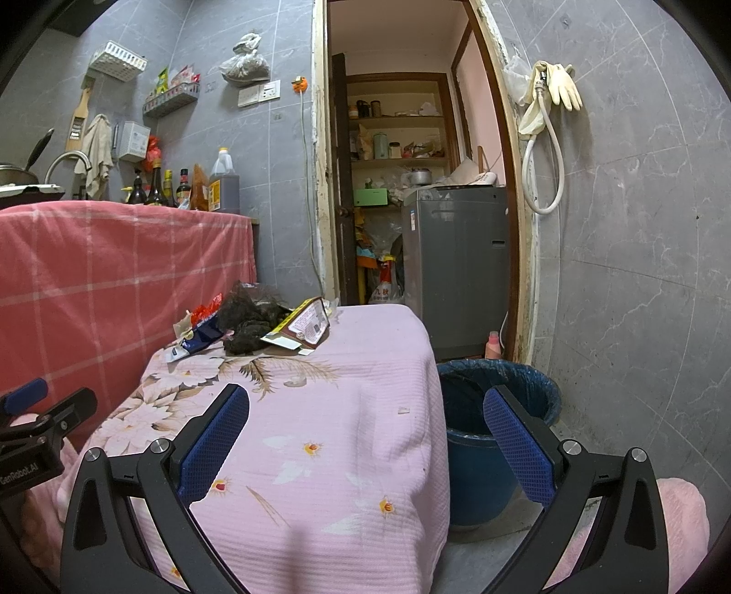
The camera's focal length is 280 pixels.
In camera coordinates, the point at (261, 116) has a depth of 79.5 cm.
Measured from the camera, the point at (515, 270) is 94.4 cm away.
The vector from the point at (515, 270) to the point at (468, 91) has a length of 146.9 cm.
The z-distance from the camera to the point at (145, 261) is 38.0 cm.
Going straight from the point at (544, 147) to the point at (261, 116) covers 102.3 cm.
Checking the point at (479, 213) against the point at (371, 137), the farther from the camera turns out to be the point at (371, 137).
